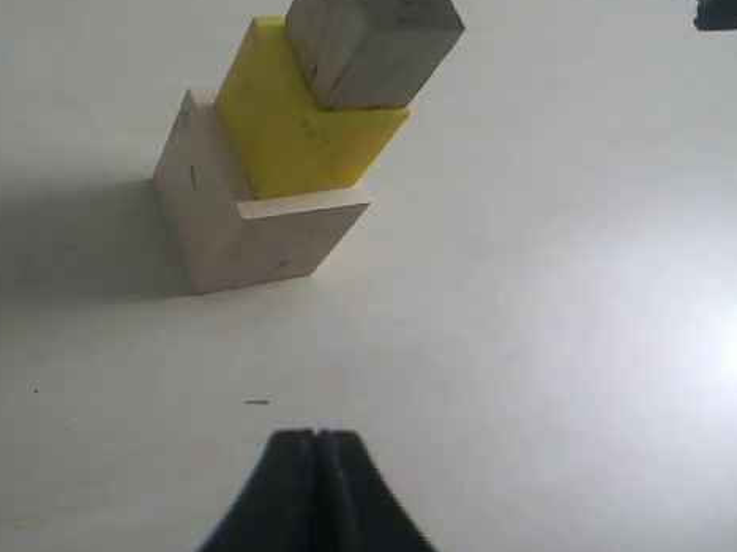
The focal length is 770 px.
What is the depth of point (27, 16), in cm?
48.1
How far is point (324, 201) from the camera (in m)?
0.396
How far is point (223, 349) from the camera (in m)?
0.421
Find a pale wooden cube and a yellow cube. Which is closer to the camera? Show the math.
Pale wooden cube: at (239, 238), depth ~ 38.7 cm
Yellow cube: at (297, 147), depth ~ 35.1 cm
Depths: 35.1 < 38.7
Closer: yellow cube
